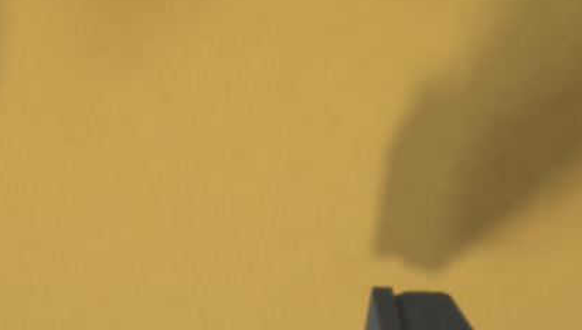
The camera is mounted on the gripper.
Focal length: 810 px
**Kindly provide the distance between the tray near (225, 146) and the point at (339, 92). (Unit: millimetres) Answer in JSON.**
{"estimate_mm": 16}

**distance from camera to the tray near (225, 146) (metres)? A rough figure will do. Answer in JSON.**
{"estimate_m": 0.10}

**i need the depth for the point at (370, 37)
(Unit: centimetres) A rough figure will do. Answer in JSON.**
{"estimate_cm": 9}

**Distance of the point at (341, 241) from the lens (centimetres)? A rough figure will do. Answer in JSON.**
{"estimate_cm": 10}

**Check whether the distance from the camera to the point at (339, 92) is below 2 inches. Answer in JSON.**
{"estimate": false}

